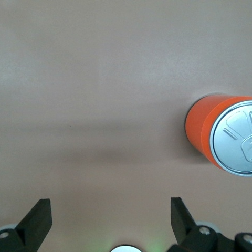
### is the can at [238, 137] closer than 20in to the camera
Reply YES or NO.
YES.

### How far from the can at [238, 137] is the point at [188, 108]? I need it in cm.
About 21.7cm.

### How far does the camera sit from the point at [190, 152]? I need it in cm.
About 64.5cm.

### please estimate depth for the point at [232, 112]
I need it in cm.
About 41.9cm.

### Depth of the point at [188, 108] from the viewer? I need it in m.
About 0.622m.

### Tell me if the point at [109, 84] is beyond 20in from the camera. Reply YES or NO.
YES.

